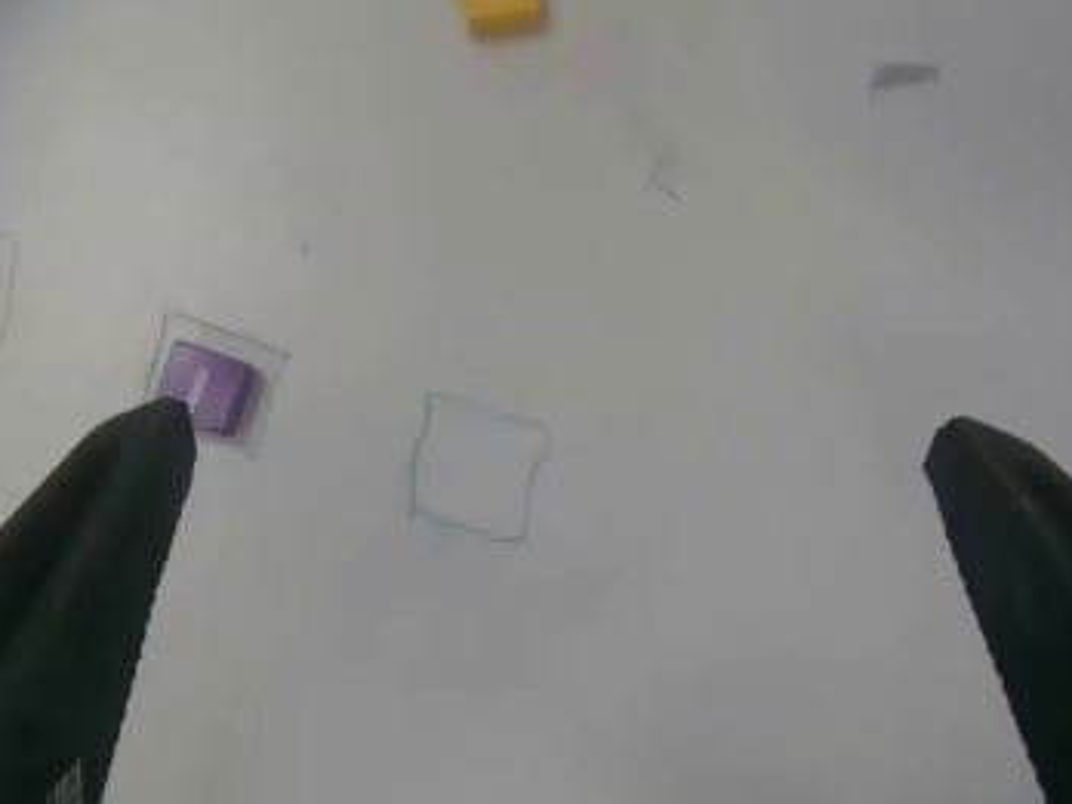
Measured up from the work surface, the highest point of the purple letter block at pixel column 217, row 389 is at 0.6 inches.
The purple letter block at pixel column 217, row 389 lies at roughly 15.1 inches from the camera.
